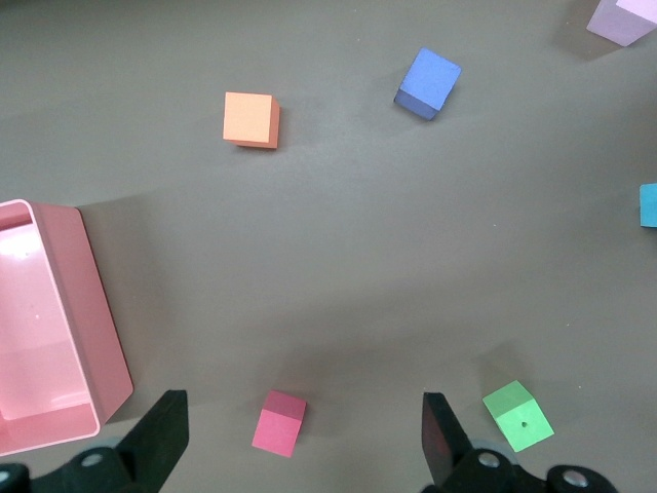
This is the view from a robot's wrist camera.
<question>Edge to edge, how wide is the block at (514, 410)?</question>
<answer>approximately 6.2 cm</answer>
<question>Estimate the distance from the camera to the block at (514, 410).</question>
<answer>approximately 54.4 cm</answer>
